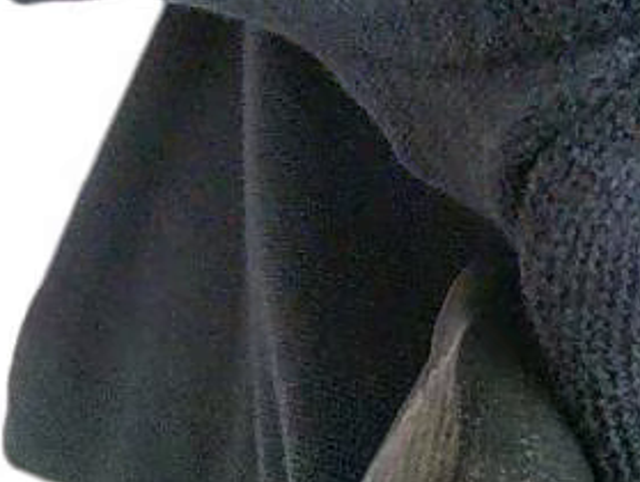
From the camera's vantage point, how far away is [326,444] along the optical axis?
0.110 metres

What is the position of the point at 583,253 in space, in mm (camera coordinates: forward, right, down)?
(59, 17, 1)

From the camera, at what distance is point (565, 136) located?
5.9cm

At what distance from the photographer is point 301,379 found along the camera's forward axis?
112mm

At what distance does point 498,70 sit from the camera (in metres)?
0.064

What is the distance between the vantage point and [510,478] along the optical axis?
0.056 metres

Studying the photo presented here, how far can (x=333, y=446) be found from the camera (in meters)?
0.110

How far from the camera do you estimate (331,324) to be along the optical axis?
4.43 inches

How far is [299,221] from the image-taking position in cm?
11.4

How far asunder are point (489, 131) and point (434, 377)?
1.8 centimetres

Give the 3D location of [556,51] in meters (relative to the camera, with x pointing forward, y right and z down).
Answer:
(0.060, 0.016, -0.013)

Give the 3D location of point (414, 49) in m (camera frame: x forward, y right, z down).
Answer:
(0.071, 0.007, -0.015)

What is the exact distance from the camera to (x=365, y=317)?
0.112 metres
